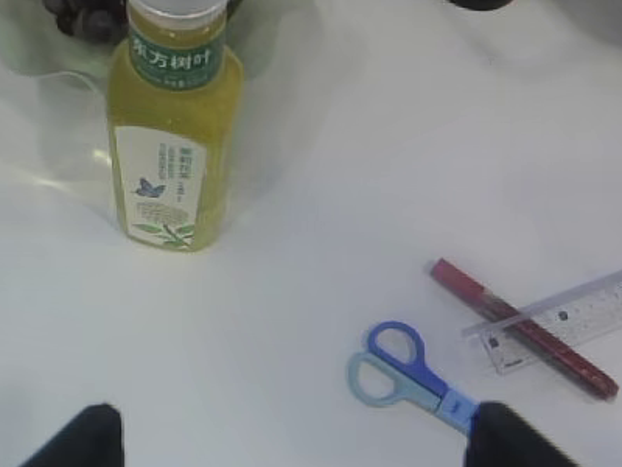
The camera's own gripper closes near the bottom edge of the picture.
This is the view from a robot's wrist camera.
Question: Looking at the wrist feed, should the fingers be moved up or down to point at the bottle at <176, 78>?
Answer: up

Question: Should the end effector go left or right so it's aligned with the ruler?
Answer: right

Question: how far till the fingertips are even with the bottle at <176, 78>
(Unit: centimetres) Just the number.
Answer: 23

